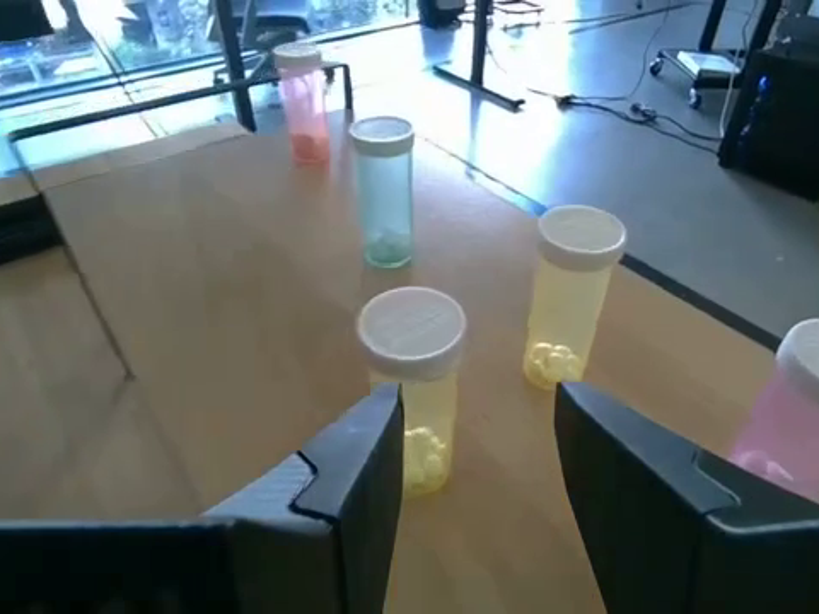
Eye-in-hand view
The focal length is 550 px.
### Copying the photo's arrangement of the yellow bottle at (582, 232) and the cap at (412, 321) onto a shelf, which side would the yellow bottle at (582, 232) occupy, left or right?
Right

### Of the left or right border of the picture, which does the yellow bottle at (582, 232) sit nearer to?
Right

